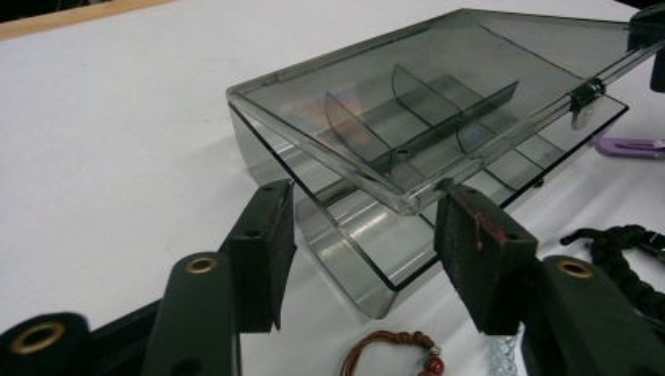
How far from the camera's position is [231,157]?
206mm

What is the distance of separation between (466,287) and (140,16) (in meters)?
0.354

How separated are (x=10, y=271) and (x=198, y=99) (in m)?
0.141

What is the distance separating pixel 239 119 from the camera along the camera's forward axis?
6.45 inches

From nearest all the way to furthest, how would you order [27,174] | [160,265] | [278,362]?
1. [278,362]
2. [160,265]
3. [27,174]

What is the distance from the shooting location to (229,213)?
0.181 metres

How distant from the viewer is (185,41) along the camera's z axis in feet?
0.932

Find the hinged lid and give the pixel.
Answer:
(438, 94)

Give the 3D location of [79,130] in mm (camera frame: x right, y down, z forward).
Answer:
(-159, -36, 212)

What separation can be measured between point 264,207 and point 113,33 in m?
0.295

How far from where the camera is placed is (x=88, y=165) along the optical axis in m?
0.196

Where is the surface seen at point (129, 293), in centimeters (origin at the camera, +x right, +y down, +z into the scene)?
(-9.1, 4.7, 15.2)

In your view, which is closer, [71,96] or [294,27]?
[71,96]

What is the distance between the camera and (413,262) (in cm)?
16.8

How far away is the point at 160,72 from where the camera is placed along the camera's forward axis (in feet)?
0.834

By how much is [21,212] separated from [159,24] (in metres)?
0.201

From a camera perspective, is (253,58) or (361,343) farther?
(253,58)

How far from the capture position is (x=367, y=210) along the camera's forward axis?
18.4 cm

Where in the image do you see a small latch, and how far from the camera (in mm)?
(584, 97), 154 mm
